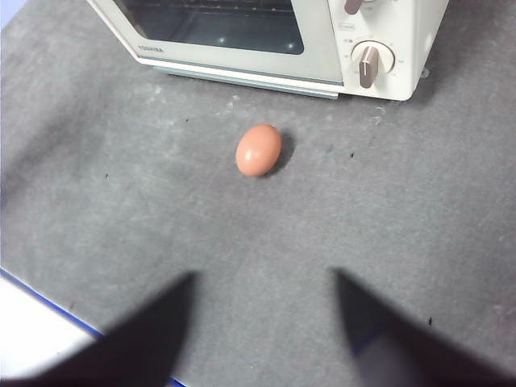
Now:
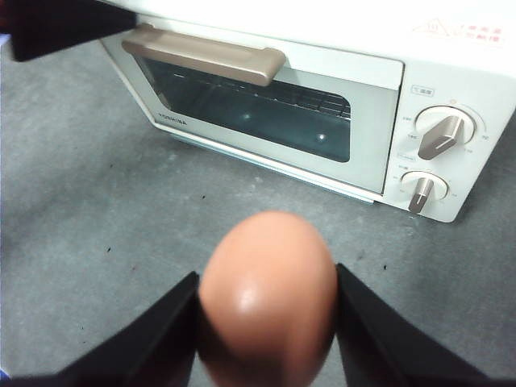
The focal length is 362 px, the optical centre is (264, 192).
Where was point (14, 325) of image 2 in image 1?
[30, 246]
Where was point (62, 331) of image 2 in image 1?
[70, 245]
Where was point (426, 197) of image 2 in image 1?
[372, 67]
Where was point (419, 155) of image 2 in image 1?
[346, 10]
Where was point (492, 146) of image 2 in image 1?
out of view
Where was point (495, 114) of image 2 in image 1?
out of view
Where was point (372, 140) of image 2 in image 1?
[314, 16]
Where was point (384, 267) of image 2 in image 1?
[352, 155]
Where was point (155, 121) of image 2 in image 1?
[137, 56]
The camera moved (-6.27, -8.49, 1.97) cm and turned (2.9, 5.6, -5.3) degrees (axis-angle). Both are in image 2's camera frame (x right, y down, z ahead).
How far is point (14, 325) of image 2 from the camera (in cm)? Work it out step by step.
Match in image 1: (30, 246)
Lens distortion: small
Corrected for the turn = (30, 246) rotated by (-2.9, -5.6, 5.3) degrees = (-31, 244)
Shift in y = 244 - 325 = -81 px
Pixels from centre = 244 - 192 = 52 px
Depth = (focal length × move down - pixels from centre × move ahead) / shift = (362 × (-8.49) - 52 × 1.97) / (-81) = (-3073.38 - 102.44) / (-81) = -3175.82 / (-81) = 39.2 cm
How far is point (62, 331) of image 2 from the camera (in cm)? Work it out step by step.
Match in image 1: (70, 245)
Lens distortion: small
Corrected for the turn = (70, 245) rotated by (-2.9, -5.6, 5.3) degrees = (15, 247)
Shift in y = 247 - 331 = -84 px
Pixels from centre = 247 - 192 = 55 px
Depth = (focal length × move down - pixels from centre × move ahead) / shift = (362 × (-8.49) - 55 × 1.97) / (-84) = (-3073.38 - 108.35) / (-84) = -3181.73 / (-84) = 37.9 cm
